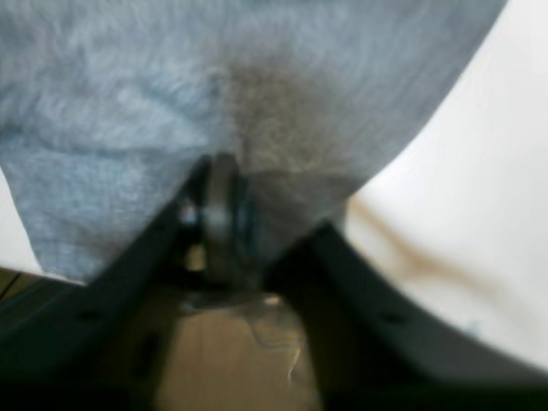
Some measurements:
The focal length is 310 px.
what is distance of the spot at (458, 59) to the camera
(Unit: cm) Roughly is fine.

13cm.

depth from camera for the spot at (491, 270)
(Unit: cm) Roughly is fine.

16cm.

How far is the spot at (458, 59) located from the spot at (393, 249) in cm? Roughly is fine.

8cm.

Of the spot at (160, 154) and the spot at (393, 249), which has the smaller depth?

The spot at (160, 154).

